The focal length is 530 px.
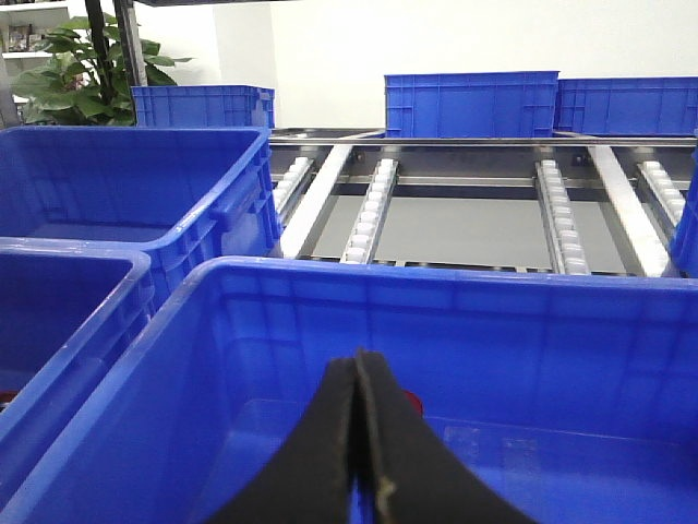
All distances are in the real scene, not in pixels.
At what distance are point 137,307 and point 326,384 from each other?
0.38 metres

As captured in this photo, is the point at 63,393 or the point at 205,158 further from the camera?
the point at 205,158

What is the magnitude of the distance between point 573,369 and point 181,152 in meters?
0.57

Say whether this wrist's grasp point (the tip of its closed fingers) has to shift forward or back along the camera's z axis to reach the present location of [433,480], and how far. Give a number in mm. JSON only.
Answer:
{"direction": "back", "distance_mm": 47}

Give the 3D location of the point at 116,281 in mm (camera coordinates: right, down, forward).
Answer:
(-207, 27, 470)

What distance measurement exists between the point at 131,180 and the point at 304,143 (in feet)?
1.16

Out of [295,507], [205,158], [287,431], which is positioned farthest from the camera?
[205,158]

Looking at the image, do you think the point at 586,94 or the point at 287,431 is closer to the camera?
the point at 287,431

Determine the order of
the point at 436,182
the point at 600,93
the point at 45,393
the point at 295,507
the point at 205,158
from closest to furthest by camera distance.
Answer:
1. the point at 295,507
2. the point at 45,393
3. the point at 205,158
4. the point at 436,182
5. the point at 600,93

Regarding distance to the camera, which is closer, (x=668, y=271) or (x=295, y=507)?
(x=295, y=507)

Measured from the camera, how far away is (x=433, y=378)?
1.485 feet

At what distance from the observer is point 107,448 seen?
0.32m

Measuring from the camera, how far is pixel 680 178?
902 mm

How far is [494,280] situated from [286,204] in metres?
0.56

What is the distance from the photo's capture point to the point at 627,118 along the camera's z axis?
140.2 cm

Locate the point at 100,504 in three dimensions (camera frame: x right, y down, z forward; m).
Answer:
(-0.148, 0.149, 0.315)

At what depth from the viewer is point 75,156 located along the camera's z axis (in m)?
0.78

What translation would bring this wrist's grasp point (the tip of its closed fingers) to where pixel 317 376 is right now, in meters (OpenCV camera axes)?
(-0.032, 0.080, 0.362)

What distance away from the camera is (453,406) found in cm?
46.6

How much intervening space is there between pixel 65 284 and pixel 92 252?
0.158ft

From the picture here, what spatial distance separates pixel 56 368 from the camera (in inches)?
13.84

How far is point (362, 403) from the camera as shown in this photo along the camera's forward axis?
9.3 cm

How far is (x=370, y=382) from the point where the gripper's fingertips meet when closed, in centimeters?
2.0

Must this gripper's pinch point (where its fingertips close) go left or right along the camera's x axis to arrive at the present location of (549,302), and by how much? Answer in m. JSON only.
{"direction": "right", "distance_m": 0.143}

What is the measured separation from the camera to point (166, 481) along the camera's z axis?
1.263ft

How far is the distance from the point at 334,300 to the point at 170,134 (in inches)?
16.95

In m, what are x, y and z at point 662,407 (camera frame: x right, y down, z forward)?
(0.243, 0.123, 0.423)
